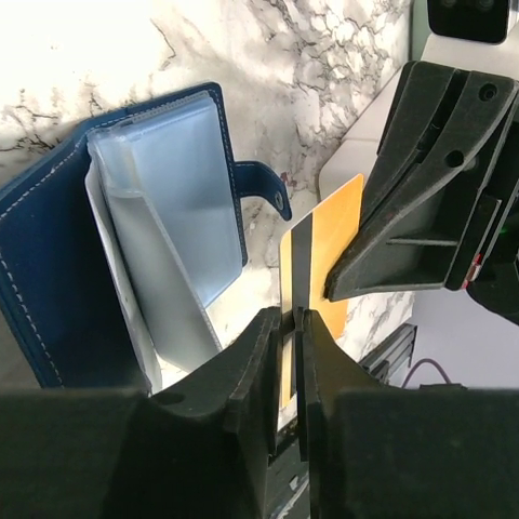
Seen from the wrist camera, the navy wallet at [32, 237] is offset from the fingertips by 3.0 in left.
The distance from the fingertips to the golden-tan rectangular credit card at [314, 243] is 1.1 in.
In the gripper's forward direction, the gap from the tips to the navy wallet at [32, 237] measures 0.3 in.
